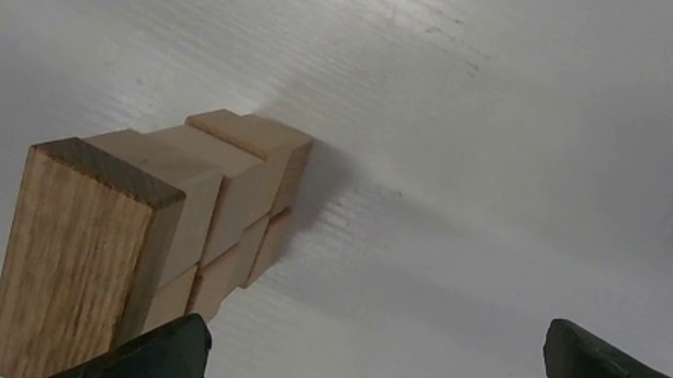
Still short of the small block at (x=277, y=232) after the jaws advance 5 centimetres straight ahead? yes
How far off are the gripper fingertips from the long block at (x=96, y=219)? 6.8 centimetres
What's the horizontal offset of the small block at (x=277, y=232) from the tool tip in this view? left 4.4 centimetres
